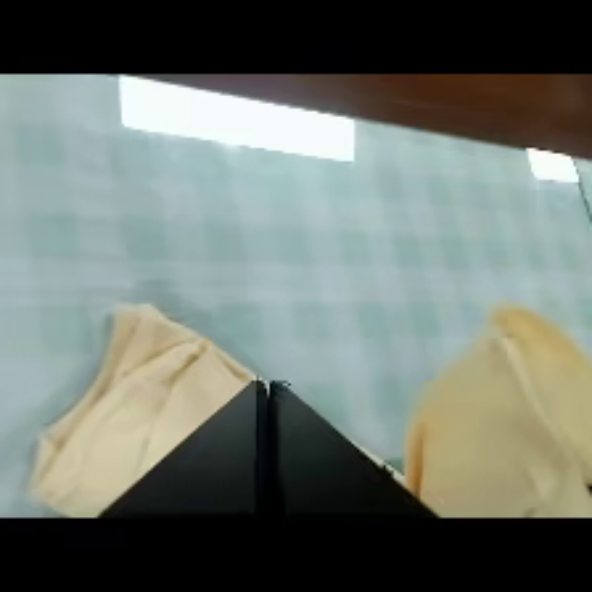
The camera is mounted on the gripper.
Query: I need the actual distance from point (170, 223) to point (112, 188), not the on-screen one.
1. 2.2 inches
2. 3.5 inches
Result: 1
Query: Does point (141, 112) fall at a range of less than 40 inches from the camera?
1. No
2. Yes
Result: 2
Query: Is it point (170, 223) or point (498, 297) that's farther from the camera?
1. point (498, 297)
2. point (170, 223)
Result: 1
Query: What distance separates point (141, 421) from the camera?
1. 19.5 inches
2. 9.9 inches
Result: 1
Query: depth from camera for point (477, 186)
1. 32.0 inches
2. 18.2 inches
Result: 1
Query: What's the camera's distance to point (167, 157)?
1. 12.4 inches
2. 22.6 inches
Result: 2
